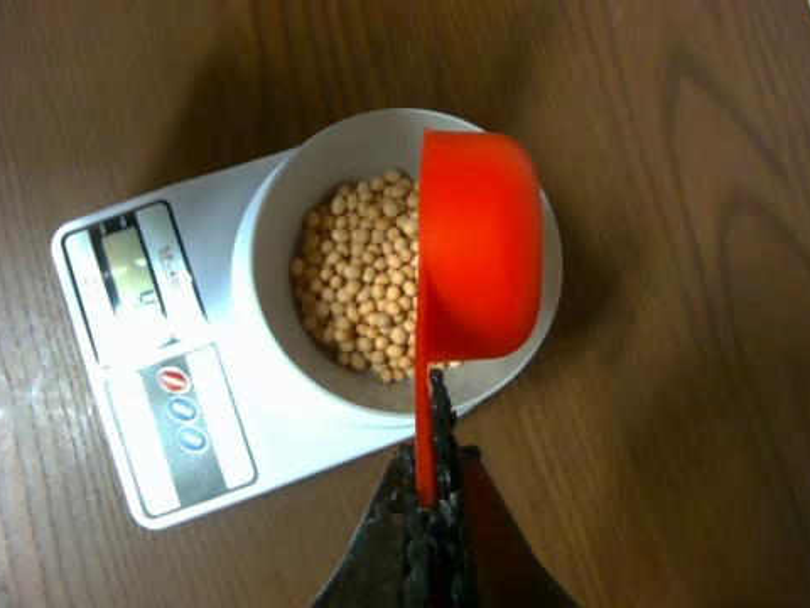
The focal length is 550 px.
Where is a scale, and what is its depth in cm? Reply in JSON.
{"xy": [223, 429], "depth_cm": 25.4}
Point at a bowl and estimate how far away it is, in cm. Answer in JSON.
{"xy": [373, 142], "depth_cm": 22.8}
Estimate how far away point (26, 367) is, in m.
0.266
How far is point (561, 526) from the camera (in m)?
0.287
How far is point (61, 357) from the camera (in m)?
0.268
